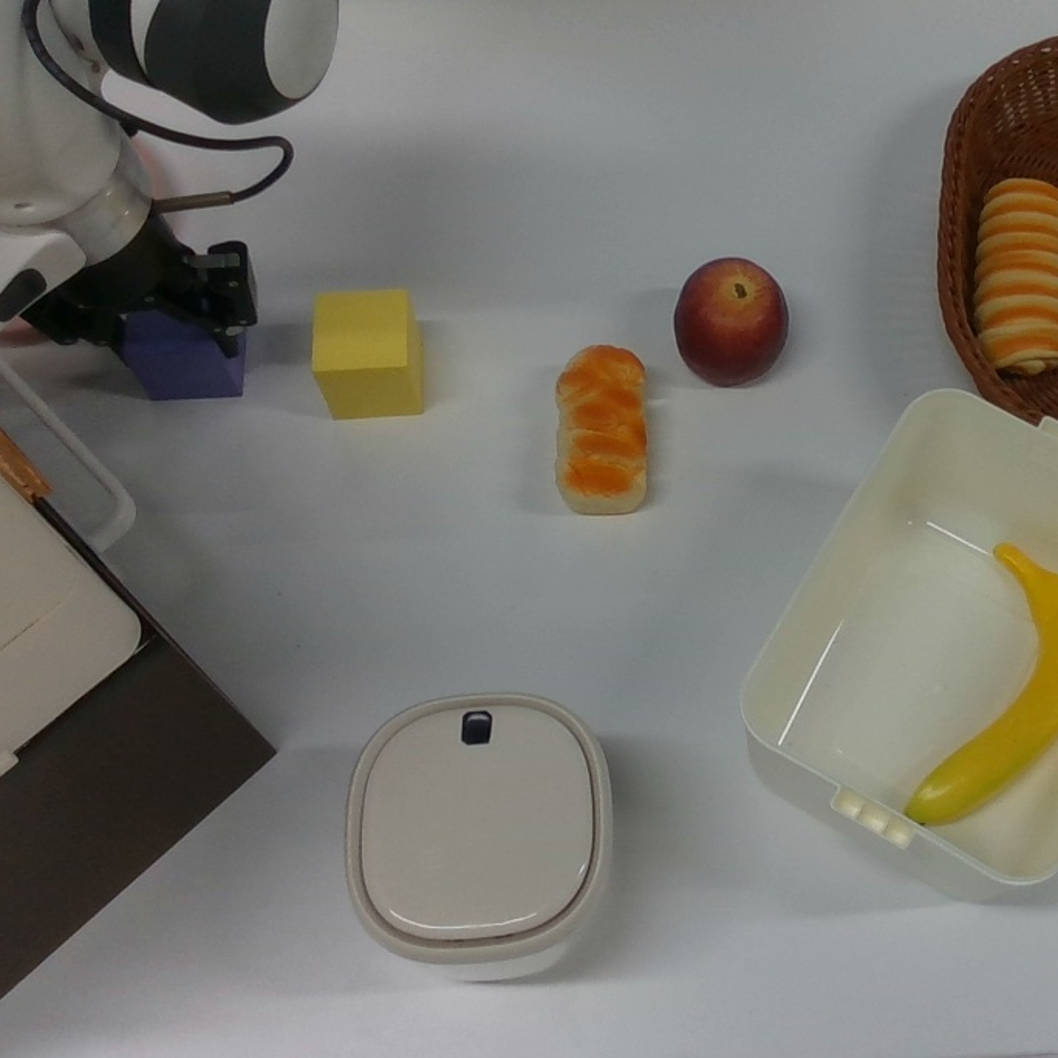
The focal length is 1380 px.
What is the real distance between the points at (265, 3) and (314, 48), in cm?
3.7
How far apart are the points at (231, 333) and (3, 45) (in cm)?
30.7
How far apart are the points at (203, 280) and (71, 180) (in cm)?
18.4
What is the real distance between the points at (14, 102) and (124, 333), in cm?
29.9
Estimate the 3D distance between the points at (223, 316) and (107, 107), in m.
0.187
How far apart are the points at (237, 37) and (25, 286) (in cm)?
18.6
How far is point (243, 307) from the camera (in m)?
0.853
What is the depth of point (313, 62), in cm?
67.1
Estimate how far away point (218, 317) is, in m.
0.866
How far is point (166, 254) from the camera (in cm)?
78.8
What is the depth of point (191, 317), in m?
0.849
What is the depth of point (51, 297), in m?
0.828
